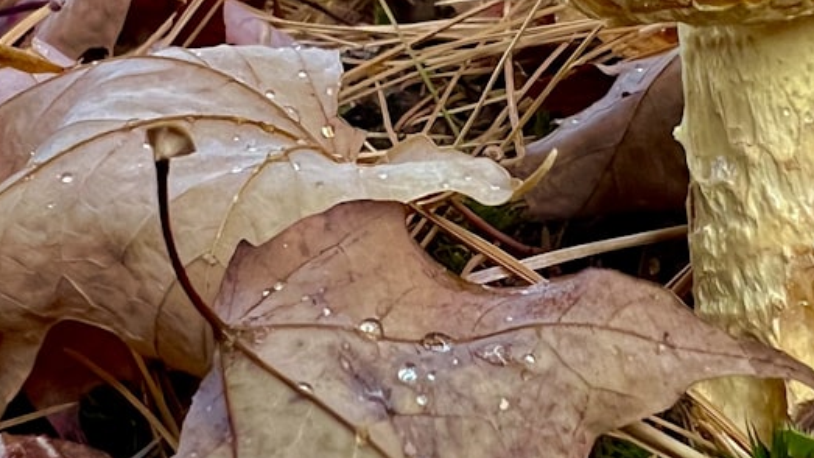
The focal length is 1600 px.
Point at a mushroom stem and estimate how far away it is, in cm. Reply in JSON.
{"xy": [785, 204], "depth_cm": 20.3}
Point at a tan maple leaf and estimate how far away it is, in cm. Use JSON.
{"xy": [89, 228], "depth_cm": 17.5}
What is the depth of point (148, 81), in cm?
20.1
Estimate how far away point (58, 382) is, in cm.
18.6
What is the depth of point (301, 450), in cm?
15.2
